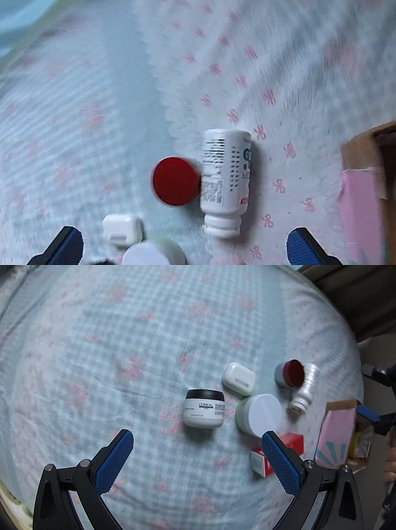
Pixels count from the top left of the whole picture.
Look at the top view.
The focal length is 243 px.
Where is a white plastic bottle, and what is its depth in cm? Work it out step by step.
Pixel: (225, 183)
Edge pixels: (222, 238), (228, 129)
Size in pixels = sqrt((228 - 222)**2 + (238 - 129)**2) = 109 px
Real size ~ 10.9 cm
Distance from the camera = focal length * real size / size in pixels = 243 * 10.9 / 109 = 24.3 cm
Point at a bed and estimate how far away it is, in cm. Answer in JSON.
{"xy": [321, 28], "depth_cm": 22.4}
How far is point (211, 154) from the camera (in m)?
0.233
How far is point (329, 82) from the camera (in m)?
0.221
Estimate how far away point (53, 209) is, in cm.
36.8
